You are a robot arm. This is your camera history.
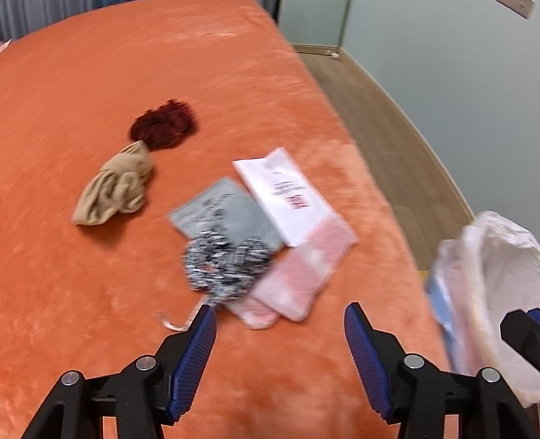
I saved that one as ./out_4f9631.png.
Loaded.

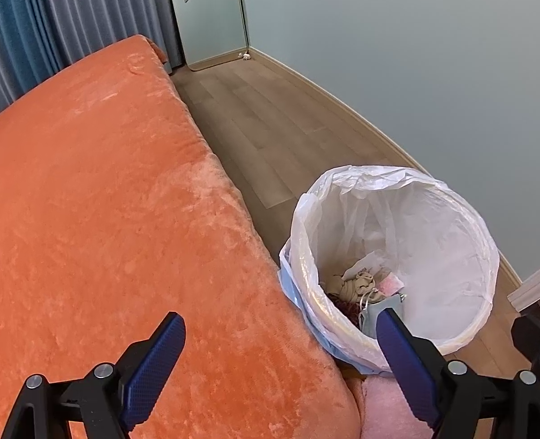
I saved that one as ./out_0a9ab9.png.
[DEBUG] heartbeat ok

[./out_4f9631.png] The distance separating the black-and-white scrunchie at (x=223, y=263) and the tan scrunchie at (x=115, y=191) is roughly 12.8 cm.
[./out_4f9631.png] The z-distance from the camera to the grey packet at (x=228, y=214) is 26.3 cm.
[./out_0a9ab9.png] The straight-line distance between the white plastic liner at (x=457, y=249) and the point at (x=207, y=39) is 209.9 cm.
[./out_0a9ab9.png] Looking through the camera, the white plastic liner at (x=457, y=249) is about 32.3 cm away.
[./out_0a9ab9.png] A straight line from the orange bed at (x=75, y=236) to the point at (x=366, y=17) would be 118.7 cm long.
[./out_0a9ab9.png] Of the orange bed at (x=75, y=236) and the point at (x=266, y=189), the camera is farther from the point at (x=266, y=189).
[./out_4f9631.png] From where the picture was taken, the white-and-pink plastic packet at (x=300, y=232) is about 24.7 cm away.
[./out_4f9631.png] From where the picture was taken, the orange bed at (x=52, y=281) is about 20.1 cm away.
